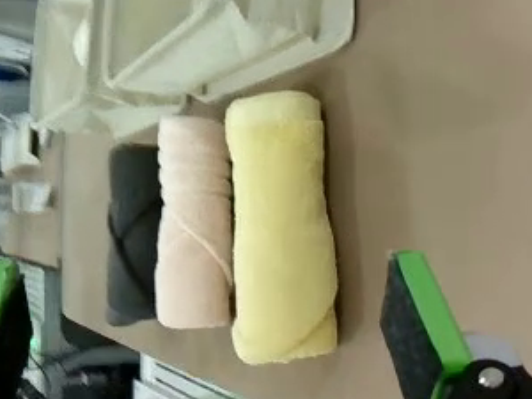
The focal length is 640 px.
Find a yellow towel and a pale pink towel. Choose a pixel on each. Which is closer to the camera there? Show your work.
Yellow towel: pixel (275, 130), depth ≈ 49.8 cm
Pale pink towel: pixel (197, 226), depth ≈ 61.0 cm
Depths: 49.8 < 61.0
Closer to the camera: yellow towel
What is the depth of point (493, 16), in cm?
38.5
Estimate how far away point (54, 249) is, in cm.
205.1
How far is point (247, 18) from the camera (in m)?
0.469
